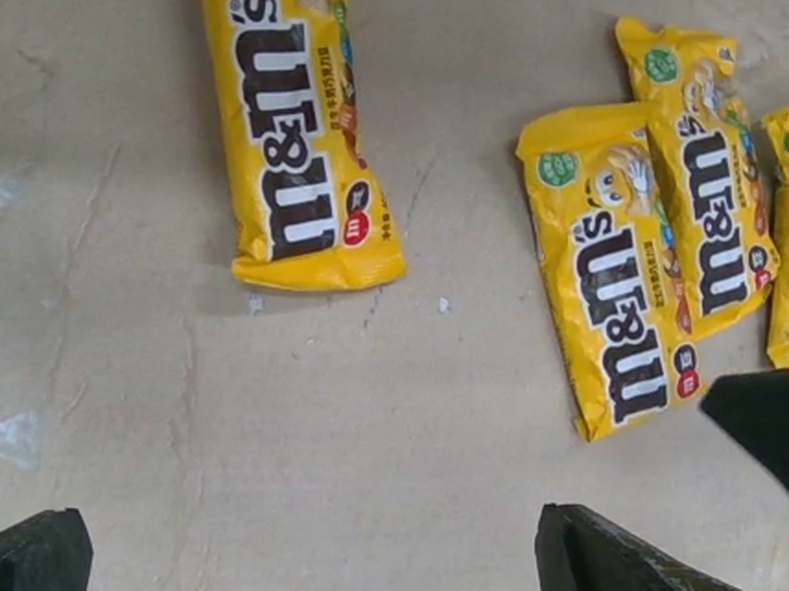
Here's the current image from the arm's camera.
What's the left-right separation from the fingertips to the packet located at (x=585, y=150)?
3.7in to the right.
If the hand keeps moving straight where it points, how far until the fingertips are level with the packet located at (x=585, y=150)?
7.2in.
